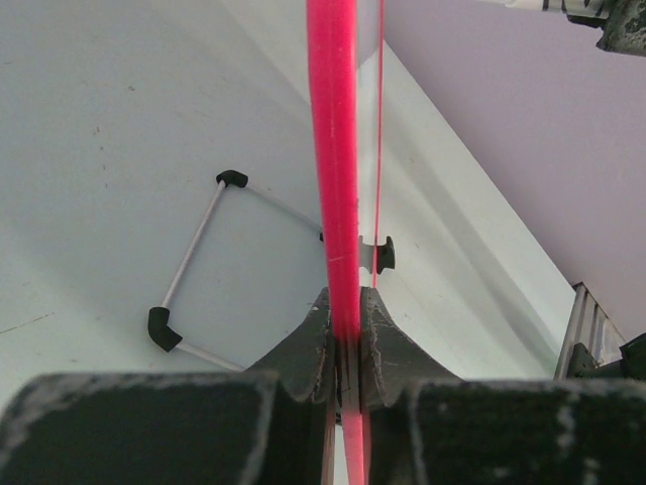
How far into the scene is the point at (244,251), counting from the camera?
32.4 centimetres.
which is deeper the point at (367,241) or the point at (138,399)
The point at (367,241).
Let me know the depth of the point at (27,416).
3.4 centimetres.
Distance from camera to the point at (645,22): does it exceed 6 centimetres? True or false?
True.
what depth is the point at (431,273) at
46.6 centimetres.
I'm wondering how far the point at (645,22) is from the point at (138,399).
12.5 centimetres.
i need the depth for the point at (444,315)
43.8 centimetres.
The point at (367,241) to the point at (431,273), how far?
9.3 centimetres.
